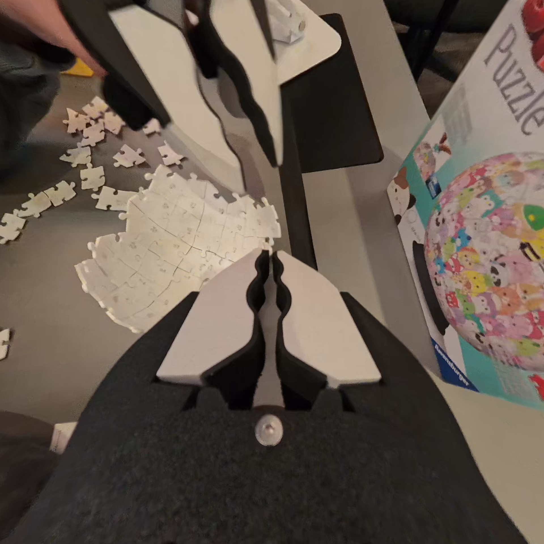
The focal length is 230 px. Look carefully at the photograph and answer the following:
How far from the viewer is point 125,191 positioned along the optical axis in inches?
10.30

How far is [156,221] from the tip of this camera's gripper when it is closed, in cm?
10.6

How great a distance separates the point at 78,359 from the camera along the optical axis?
216 mm

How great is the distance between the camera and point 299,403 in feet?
0.639

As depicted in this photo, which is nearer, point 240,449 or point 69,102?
point 240,449

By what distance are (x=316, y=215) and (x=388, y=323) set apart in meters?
0.128

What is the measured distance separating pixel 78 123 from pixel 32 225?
0.473 feet

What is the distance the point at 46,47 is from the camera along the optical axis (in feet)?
0.510

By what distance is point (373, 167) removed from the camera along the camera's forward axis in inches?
10.00

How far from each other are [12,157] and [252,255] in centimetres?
38.5

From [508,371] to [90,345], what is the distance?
32.4 cm

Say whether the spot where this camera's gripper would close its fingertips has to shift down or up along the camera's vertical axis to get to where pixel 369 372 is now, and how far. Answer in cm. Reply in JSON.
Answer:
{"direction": "down", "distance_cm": 3.9}

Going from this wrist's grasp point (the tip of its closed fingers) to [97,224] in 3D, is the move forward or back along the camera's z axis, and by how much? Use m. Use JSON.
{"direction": "forward", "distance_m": 0.112}

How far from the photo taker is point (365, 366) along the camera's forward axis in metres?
0.067

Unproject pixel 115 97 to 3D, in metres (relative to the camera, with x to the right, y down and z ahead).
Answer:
(-0.082, -0.092, 0.120)

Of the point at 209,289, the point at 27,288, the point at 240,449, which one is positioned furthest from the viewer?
the point at 27,288

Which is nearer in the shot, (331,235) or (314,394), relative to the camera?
(314,394)

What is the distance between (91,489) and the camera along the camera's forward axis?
4.1 cm

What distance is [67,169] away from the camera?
0.913 ft

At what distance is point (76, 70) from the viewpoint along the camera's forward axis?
1.023 ft

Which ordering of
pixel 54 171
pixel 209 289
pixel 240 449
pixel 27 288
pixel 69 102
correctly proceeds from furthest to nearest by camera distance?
pixel 69 102
pixel 54 171
pixel 27 288
pixel 209 289
pixel 240 449

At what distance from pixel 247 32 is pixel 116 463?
0.611 feet

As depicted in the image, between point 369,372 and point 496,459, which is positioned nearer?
point 369,372

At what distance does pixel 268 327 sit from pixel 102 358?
0.159m

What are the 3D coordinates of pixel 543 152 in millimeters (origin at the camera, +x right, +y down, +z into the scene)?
(122, -54, 102)

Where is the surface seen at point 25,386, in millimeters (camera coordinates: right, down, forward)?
(-229, 107, 212)

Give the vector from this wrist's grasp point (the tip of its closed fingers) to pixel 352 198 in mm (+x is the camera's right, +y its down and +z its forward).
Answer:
(87, -69, 102)
